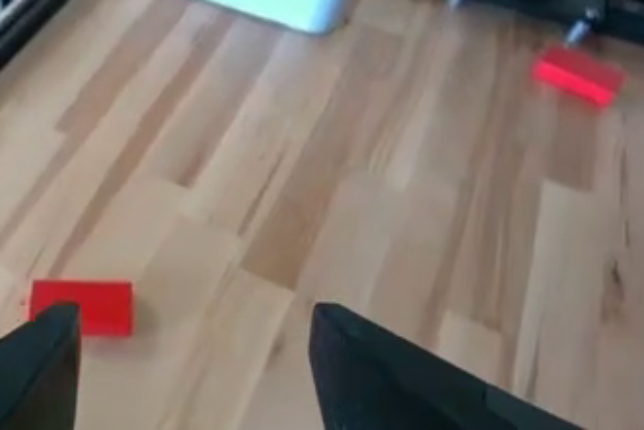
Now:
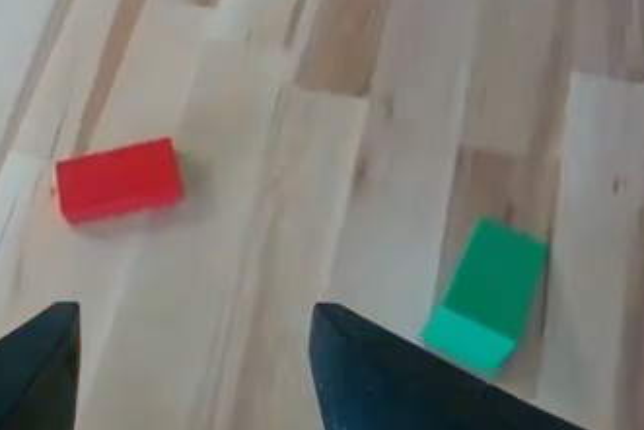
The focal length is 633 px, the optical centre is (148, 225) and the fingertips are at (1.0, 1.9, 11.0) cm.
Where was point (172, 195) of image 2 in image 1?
[122, 331]
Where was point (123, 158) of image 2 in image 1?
[89, 290]
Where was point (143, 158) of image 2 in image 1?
[105, 294]
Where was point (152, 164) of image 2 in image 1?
[112, 301]
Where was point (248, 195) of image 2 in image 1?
[184, 348]
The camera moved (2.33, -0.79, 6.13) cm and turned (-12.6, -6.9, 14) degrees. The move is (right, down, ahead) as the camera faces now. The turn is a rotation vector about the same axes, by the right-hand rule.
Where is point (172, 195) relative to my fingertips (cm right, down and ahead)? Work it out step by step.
In image 1: (122, 331)
Lens distortion: small
With the camera's turn undone = (122, 331) rotated by (12.6, 6.9, -14) degrees = (207, 186)
Shift in x = 207 − 172 = 35 px
Pixels from centre = 207 − 148 = 59 px
Depth = (focal length × move right − pixels from centre × move ahead) / shift = (633 × 2.33 − 59 × 6.13) / 35 = (1474.89 − 361.67) / 35 = 1113.22 / 35 = 31.8 cm
Right of the camera = (x − centre x) × depth / focal length = (172 − 148) × 31.8 / 633 = 1.2 cm
Down from the camera = (y − centre y) × depth / focal length = (195 − 225) × 31.8 / 633 = -1.5 cm
From the fingertips = (right, down, depth) − fingertips = (1.2, -1.5, 31.8) − (1.0, 1.9, 11.0) = (0.2, -3.4, 20.8) cm
Between the fingers? no
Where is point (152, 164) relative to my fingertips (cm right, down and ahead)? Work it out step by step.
In image 1: (112, 301)
Lens distortion: small
With the camera's turn undone = (112, 301) rotated by (12.6, 6.9, -14) degrees = (190, 160)
Shift in x = 190 − 152 = 38 px
Pixels from centre = 190 − 148 = 42 px
Depth = (focal length × move right − pixels from centre × move ahead) / shift = (633 × 2.33 − 42 × 6.13) / 38 = (1474.89 − 257.46) / 38 = 1217.43 / 38 = 32.0 cm
Right of the camera = (x − centre x) × depth / focal length = (152 − 148) × 32.0 / 633 = 0.2 cm
Down from the camera = (y − centre y) × depth / focal length = (164 − 225) × 32.0 / 633 = -3.1 cm
From the fingertips = (right, down, depth) − fingertips = (0.2, -3.1, 32.0) − (1.0, 1.9, 11.0) = (-0.8, -5.0, 21.0) cm
Between the fingers? no
